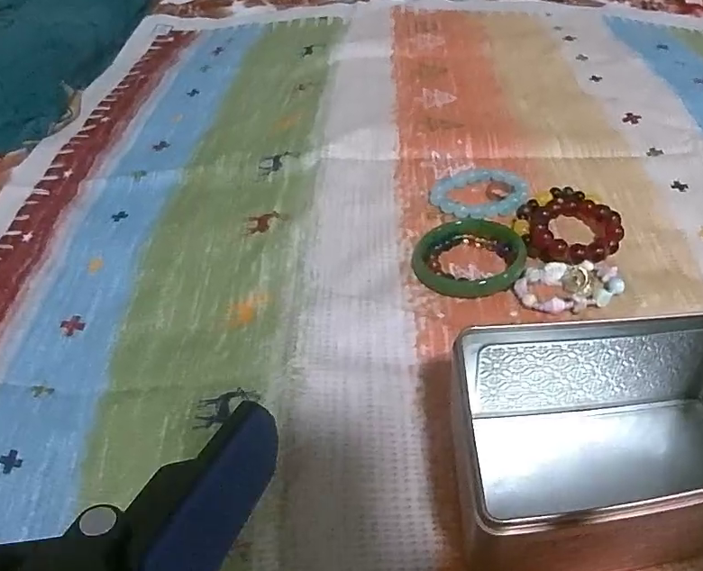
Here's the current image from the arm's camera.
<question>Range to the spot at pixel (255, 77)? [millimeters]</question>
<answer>Somewhere near 610 mm.</answer>
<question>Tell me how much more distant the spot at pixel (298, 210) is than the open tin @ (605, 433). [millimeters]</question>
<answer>The spot at pixel (298, 210) is 166 mm farther back.</answer>
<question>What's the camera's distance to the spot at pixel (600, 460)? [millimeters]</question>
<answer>Roughly 239 mm.</answer>
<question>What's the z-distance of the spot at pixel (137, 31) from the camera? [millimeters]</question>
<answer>It's roughly 760 mm from the lens.</answer>
